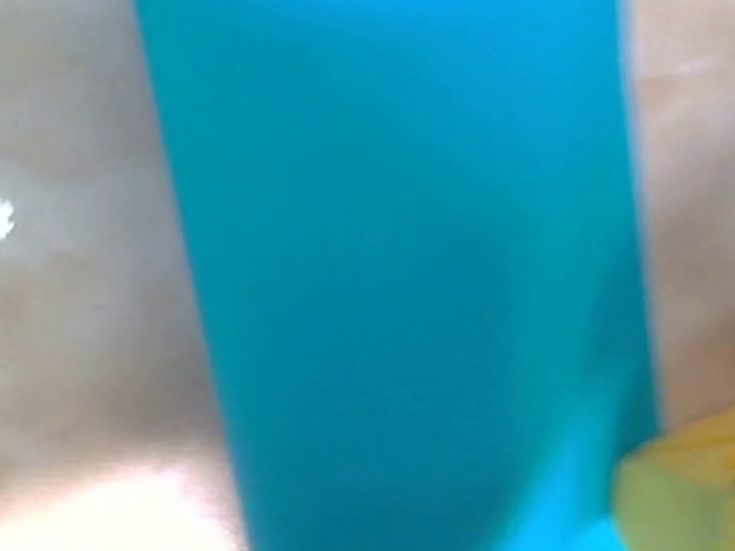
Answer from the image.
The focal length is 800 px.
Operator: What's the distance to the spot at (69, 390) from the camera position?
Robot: 116 mm
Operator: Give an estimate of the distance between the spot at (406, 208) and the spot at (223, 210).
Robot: 29 mm
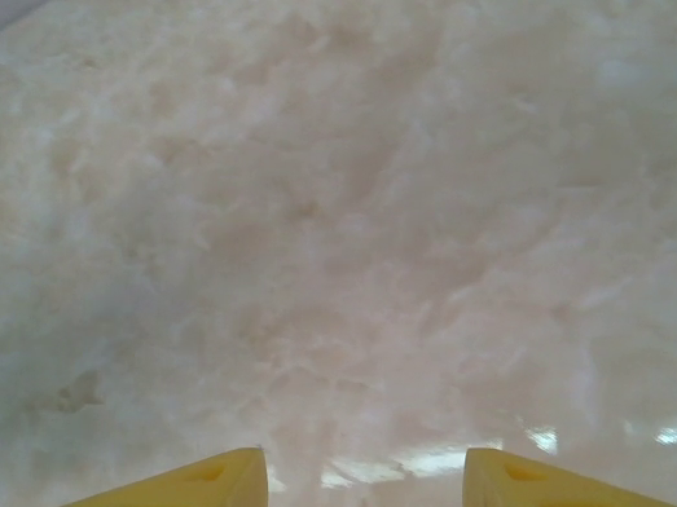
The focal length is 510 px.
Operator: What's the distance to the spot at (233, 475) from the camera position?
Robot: 77 mm
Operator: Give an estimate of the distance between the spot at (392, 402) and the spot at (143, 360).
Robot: 183 mm
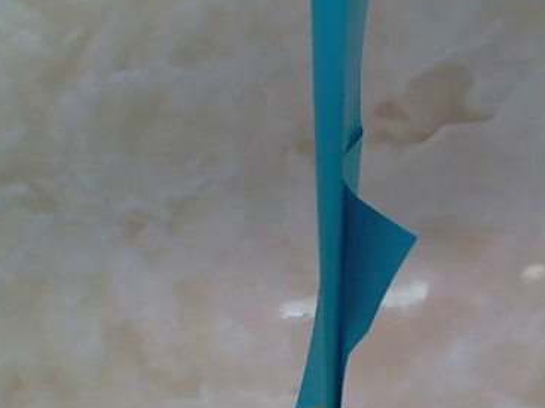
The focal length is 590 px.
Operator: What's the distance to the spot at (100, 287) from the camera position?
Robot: 292 mm
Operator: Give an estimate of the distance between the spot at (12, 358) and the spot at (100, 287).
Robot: 72 mm
